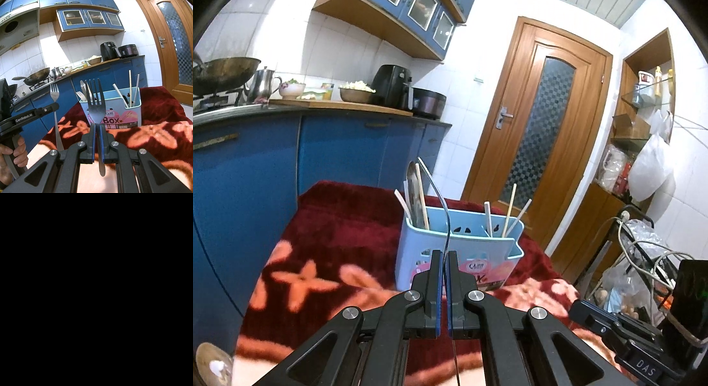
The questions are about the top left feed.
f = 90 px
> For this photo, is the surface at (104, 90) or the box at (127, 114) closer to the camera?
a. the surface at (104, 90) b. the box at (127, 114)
b
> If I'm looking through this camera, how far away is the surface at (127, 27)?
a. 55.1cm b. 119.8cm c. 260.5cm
b
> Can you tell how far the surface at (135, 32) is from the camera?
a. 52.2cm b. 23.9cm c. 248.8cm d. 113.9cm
d
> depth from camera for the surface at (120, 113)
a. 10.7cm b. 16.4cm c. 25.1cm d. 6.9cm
c
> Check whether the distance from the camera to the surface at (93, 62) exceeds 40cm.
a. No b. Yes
b
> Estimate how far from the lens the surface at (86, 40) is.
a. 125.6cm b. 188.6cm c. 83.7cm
a
